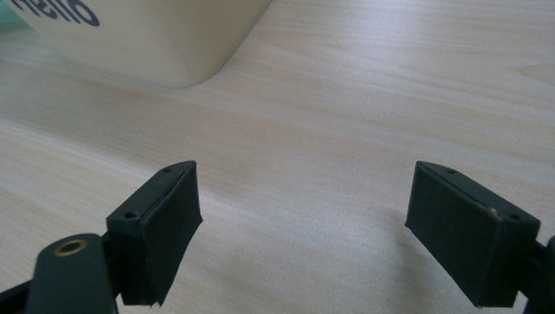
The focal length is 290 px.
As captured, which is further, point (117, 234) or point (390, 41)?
point (390, 41)

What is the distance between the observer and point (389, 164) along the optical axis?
12.8 centimetres

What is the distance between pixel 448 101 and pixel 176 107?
0.15 meters

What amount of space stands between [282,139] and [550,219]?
0.366ft

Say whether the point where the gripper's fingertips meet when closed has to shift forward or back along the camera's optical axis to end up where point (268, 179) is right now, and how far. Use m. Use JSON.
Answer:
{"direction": "forward", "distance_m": 0.020}

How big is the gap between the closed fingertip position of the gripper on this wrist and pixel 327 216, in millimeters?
24

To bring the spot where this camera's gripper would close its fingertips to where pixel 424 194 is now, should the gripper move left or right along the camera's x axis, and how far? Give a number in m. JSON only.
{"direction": "right", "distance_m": 0.035}

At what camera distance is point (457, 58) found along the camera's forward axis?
0.498 feet

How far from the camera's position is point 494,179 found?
11.7cm

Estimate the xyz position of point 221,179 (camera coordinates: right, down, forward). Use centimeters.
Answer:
(-2.6, 1.1, 13.7)

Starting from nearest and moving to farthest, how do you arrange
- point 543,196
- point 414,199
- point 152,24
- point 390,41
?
point 414,199
point 543,196
point 152,24
point 390,41

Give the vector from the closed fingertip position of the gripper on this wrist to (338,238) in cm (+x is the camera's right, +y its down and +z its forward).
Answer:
(1.6, 2.7, 0.2)

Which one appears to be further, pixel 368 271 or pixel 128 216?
pixel 368 271

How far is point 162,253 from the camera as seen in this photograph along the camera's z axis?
0.07 m

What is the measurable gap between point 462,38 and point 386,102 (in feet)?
0.21

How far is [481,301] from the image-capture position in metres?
0.07

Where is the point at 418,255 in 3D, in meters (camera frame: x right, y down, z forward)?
(0.053, 0.037, 0.107)

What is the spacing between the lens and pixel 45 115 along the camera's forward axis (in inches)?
7.12

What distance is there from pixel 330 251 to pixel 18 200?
6.43 inches

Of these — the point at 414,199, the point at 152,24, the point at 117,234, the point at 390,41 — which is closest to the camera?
the point at 117,234

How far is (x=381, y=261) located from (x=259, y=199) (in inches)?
2.19

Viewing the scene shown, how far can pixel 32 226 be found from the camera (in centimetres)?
14.0

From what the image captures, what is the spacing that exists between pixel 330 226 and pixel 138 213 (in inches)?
3.05

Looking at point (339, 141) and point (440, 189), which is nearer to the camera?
point (440, 189)

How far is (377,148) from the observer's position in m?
0.13

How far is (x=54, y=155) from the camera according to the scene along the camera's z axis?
16.3 cm

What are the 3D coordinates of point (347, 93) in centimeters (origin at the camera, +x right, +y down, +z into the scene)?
(3.7, -3.4, 15.1)
